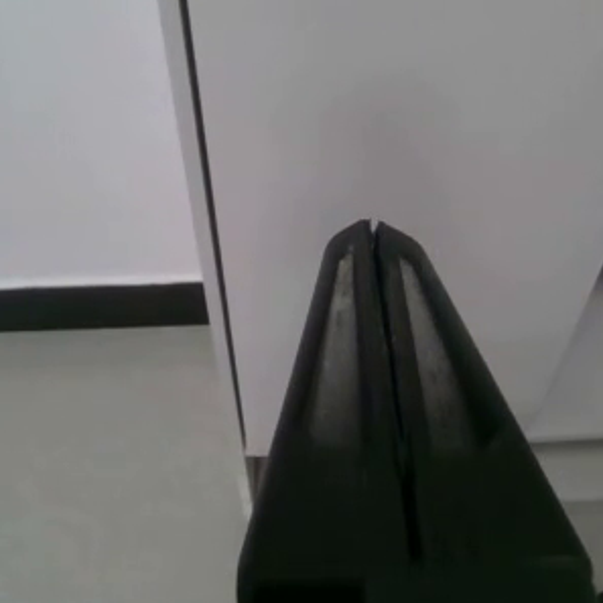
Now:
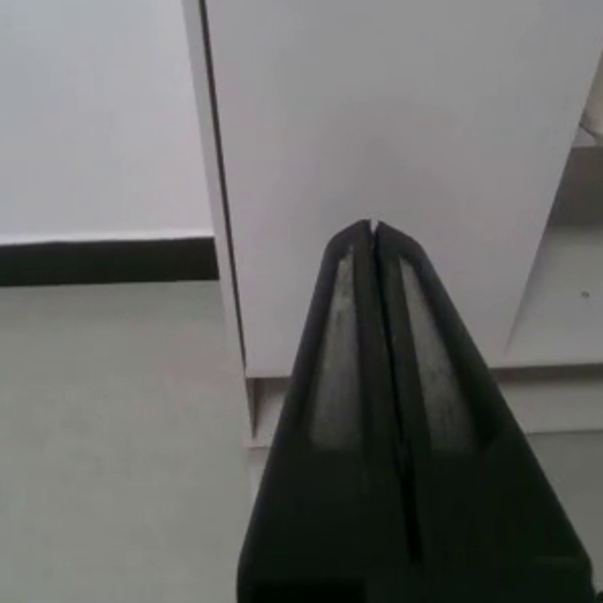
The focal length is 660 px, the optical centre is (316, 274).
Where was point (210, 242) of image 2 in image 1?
[200, 286]
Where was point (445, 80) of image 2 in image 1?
[475, 156]
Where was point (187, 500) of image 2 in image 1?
[179, 581]
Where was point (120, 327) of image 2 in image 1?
[109, 380]
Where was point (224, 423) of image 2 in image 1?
[220, 491]
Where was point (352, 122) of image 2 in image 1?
[363, 203]
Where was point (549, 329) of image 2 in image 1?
[579, 399]
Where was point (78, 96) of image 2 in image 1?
[59, 136]
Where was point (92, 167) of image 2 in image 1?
[77, 210]
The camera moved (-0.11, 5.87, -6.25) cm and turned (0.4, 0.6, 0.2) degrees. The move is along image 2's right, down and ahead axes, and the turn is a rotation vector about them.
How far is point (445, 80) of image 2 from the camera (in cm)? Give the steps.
Same point in image 1: (475, 156)
Lens distortion: small
Without the rotation = (475, 156) rotated by (-0.4, -0.6, -0.2) degrees = (467, 160)
Shift in y = 160 - 80 = 80 px
Pixels from centre = 160 - 274 = -114 px
Depth = (focal length * move down - pixels from centre * move ahead) / shift = (660 * 5.87 - (-114) * (-6.25)) / 80 = (3874.2 - 712.5) / 80 = 3161.7 / 80 = 39.5 cm
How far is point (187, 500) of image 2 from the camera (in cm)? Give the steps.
Same point in image 1: (179, 581)
Lens distortion: small
Without the rotation = (179, 581) rotated by (-0.4, -0.6, -0.2) degrees = (172, 588)
Shift in y = 588 - 500 = 88 px
Pixels from centre = 588 - 274 = 314 px
Depth = (focal length * move down - pixels from centre * move ahead) / shift = (660 * 5.87 - 314 * (-6.25)) / 88 = (3874.2 - (-1962.5)) / 88 = 5836.7 / 88 = 66.3 cm
